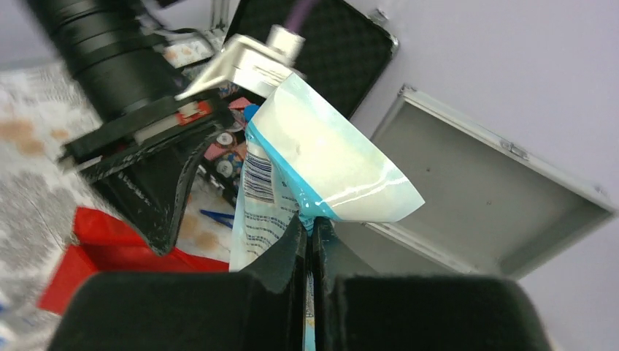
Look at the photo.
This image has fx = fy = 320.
Depth of the spot at 312,177 from the viewer? around 117 mm
Give me the direct distance from the spot at 566,96 to the spot at 536,144. around 71 mm
Depth estimate for the spot at 401,156, please. around 373 mm
Seen from the camera, which is farther off, the spot at 496,84 or the spot at 155,178? the spot at 496,84
